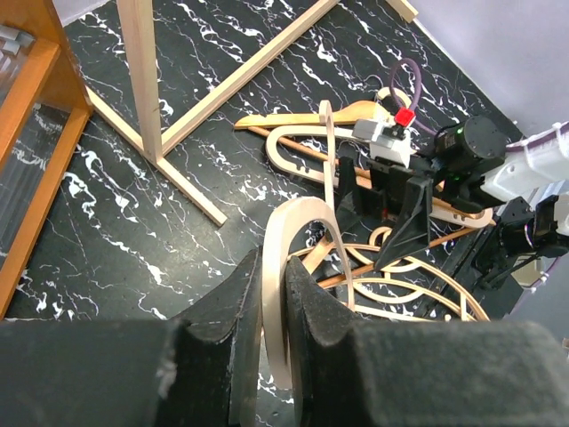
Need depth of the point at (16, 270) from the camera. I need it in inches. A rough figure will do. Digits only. 16
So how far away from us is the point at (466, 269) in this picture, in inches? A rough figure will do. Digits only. 25
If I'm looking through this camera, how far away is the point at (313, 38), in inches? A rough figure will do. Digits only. 25
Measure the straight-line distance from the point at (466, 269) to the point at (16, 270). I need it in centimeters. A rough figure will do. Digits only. 68
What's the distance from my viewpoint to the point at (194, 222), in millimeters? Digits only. 503
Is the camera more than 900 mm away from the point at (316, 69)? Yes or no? no
